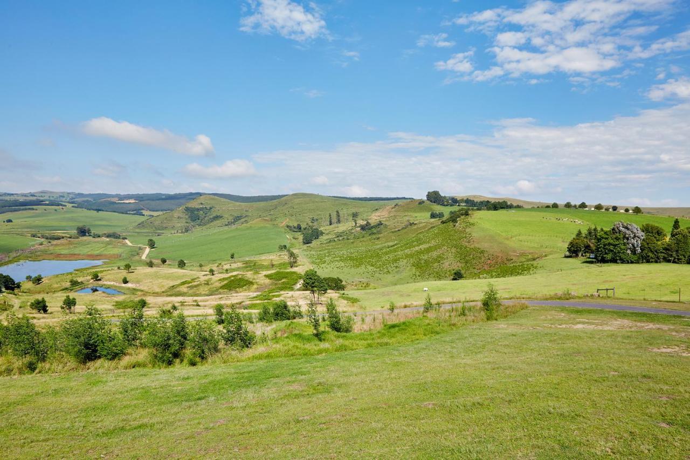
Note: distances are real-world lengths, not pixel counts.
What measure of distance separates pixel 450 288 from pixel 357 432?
198 ft

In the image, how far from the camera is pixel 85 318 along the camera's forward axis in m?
26.2

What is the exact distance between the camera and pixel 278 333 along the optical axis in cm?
3089

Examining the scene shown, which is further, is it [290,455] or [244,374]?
[244,374]

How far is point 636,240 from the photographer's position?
78.2 m

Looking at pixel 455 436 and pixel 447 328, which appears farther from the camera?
pixel 447 328

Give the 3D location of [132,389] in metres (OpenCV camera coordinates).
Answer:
(-10.54, 7.90, 17.02)

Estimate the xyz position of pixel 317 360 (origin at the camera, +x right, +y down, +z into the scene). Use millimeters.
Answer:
(-1803, 8638, 22672)

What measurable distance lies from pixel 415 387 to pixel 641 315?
27.3 m

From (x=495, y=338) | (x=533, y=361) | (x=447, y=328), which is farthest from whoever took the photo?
(x=447, y=328)

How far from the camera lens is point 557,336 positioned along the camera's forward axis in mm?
23766

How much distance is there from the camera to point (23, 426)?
1252cm

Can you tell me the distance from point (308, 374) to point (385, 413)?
23.9 feet

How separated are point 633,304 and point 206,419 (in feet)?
143

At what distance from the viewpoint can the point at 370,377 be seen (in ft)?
58.7

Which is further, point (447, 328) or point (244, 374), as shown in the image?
point (447, 328)

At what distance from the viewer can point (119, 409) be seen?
14547mm

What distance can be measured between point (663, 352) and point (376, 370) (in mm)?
15607

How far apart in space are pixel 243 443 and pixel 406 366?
1083 cm

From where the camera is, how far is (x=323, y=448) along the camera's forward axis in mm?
10453

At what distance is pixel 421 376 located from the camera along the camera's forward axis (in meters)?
17.3

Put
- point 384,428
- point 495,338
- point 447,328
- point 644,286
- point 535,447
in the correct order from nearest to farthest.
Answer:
point 535,447 < point 384,428 < point 495,338 < point 447,328 < point 644,286

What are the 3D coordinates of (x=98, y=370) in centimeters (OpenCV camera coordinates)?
(-1489, 851, 2072)
